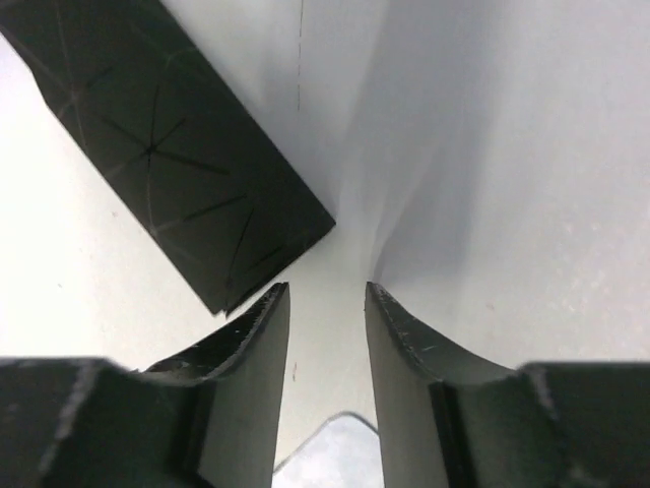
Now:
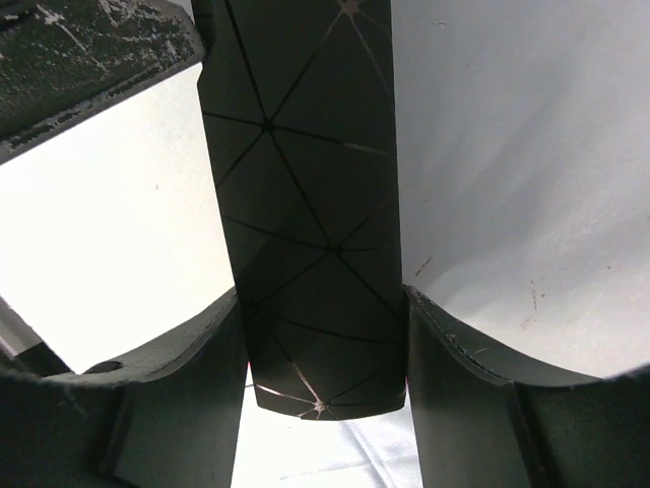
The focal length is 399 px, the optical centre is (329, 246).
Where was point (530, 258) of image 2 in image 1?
[358, 341]
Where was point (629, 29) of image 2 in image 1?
[326, 176]
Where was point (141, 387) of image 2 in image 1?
on the gripper
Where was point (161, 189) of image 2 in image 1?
hidden
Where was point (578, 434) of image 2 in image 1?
on the gripper
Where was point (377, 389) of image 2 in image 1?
moved
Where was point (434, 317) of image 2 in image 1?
on the gripper
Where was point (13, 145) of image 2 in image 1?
out of view
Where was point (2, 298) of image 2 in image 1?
out of view
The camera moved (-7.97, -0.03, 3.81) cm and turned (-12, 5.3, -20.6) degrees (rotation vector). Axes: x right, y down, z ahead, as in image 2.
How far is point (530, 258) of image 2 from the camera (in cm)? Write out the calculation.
Match in image 1: (358, 341)
Lens distortion: small
Corrected for the turn = (358, 341) rotated by (12, -5.3, 20.6) degrees = (302, 255)
Parallax in x = 302 - 530 = -228 px
Pixels from centre = 302 - 329 = -27 px
Depth = (focal length * move right - pixels from centre * move ahead) / parallax = (399 * (-7.97) - (-27) * 3.81) / (-228) = (-3180.03 - (-102.87)) / (-228) = -3077.16 / (-228) = 13.5 cm
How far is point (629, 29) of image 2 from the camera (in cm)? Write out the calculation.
Match in image 1: (326, 176)
Lens distortion: small
Corrected for the turn = (326, 176) rotated by (12, -5.3, 20.6) degrees = (330, 84)
Parallax in x = 330 - 629 = -299 px
Pixels from centre = 330 - 329 = 1 px
Depth = (focal length * move right - pixels from centre * move ahead) / parallax = (399 * (-7.97) - 1 * 3.81) / (-299) = (-3180.03 - 3.81) / (-299) = -3183.84 / (-299) = 10.6 cm
